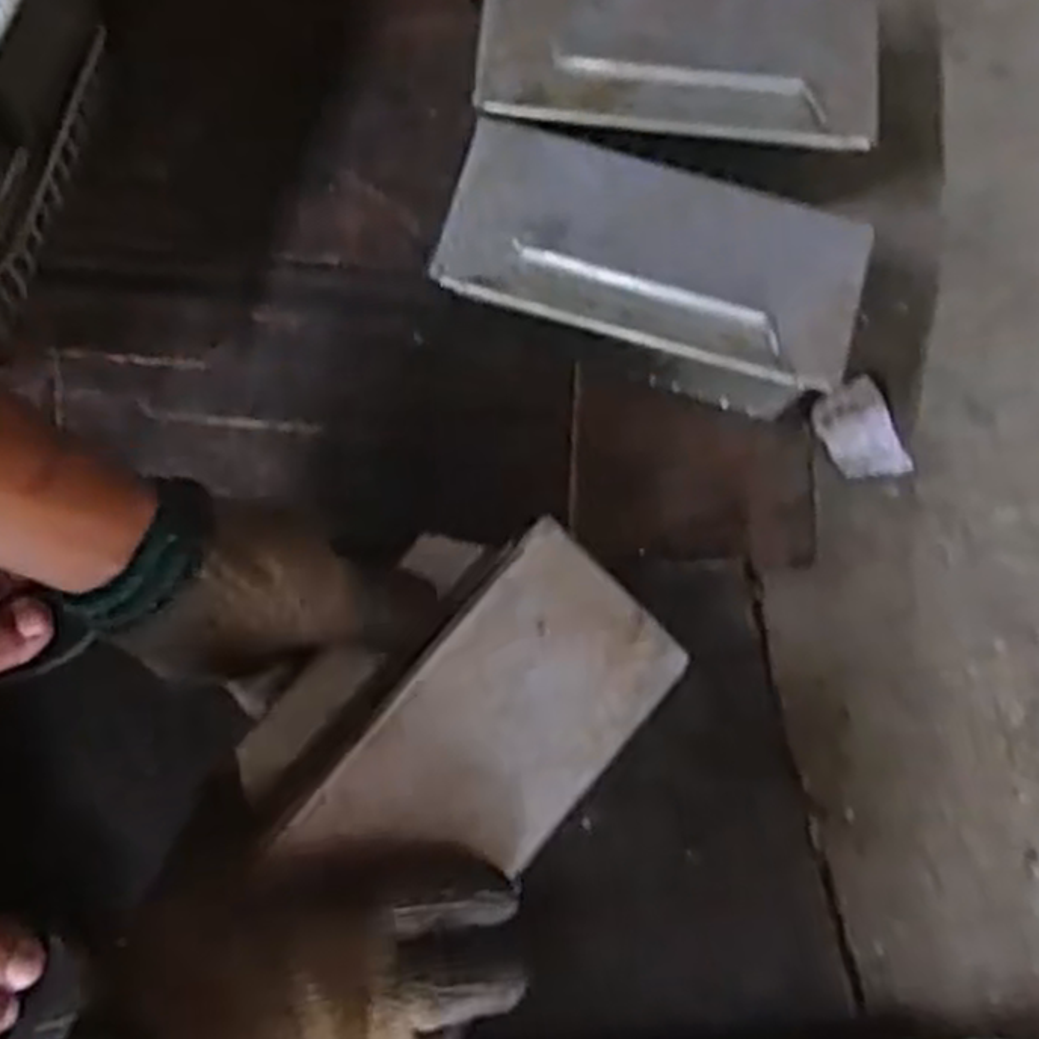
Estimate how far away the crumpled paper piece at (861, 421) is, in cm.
63.9
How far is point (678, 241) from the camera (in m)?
0.567
